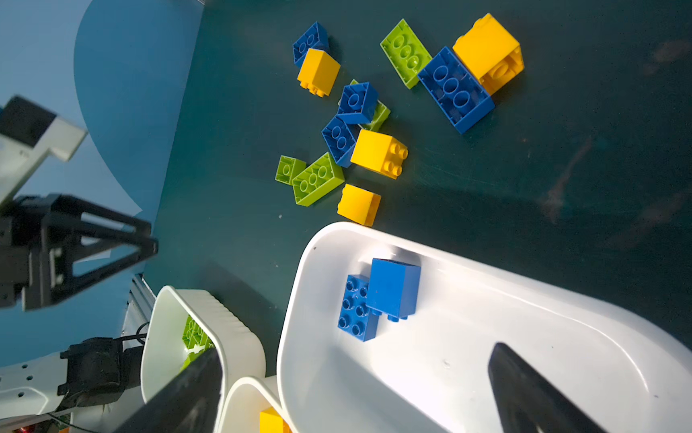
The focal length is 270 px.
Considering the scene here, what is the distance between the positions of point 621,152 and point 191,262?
61.4 cm

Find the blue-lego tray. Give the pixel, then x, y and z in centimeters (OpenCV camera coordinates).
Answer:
(441,386), at (7.6, 12.5, 21.7)

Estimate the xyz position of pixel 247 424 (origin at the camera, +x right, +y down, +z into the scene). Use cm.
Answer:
(-10.7, 21.1, 30.3)

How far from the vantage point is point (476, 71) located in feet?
0.653

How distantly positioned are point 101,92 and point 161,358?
555 mm

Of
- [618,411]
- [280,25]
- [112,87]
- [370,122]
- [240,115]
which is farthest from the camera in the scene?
[112,87]

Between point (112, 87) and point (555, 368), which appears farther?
point (112, 87)

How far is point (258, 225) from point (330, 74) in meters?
0.222

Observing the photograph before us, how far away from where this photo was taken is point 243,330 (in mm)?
368

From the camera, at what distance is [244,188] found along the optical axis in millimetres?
443

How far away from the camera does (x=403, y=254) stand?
0.249 m

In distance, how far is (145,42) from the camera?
2.059ft

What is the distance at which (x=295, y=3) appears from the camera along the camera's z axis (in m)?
0.418

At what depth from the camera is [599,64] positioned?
0.177 metres

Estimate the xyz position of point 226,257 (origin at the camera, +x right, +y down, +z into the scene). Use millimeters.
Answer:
(-197, 63, 453)

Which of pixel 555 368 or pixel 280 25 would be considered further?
pixel 280 25

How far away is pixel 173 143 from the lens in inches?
27.25

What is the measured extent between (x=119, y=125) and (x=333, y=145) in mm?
630
